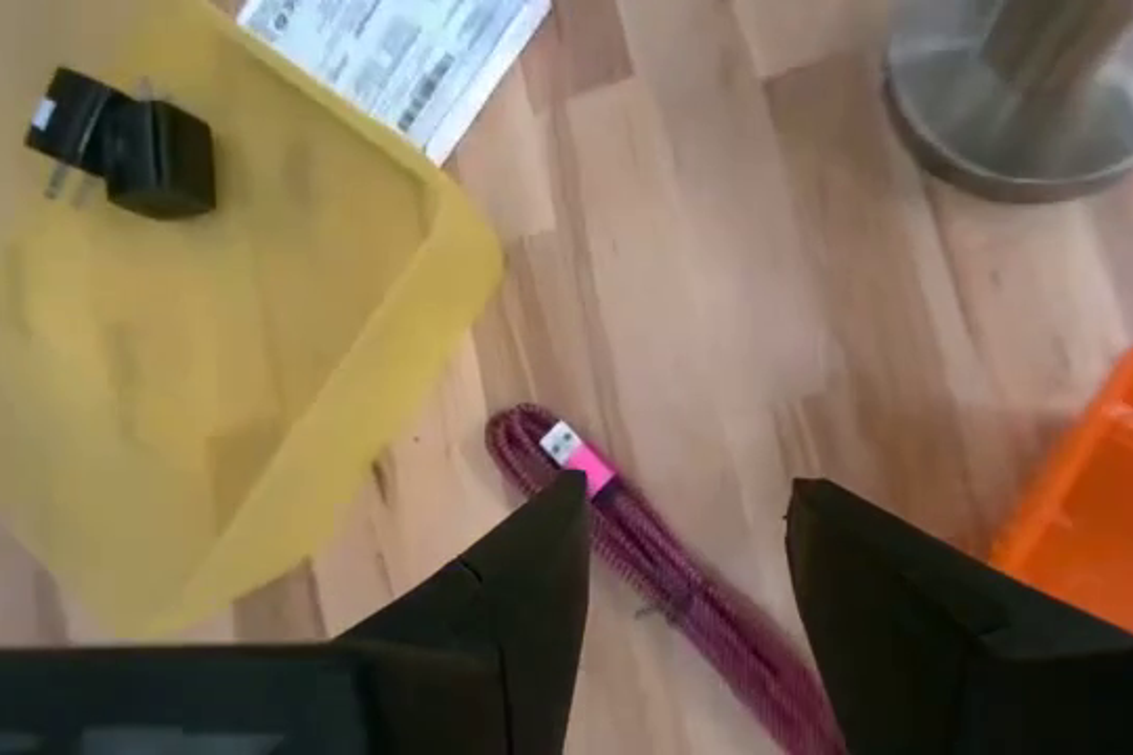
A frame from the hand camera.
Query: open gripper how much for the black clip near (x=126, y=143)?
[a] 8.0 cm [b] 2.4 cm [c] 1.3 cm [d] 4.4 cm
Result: [d]
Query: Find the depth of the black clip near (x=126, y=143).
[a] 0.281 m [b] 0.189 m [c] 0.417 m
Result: [a]
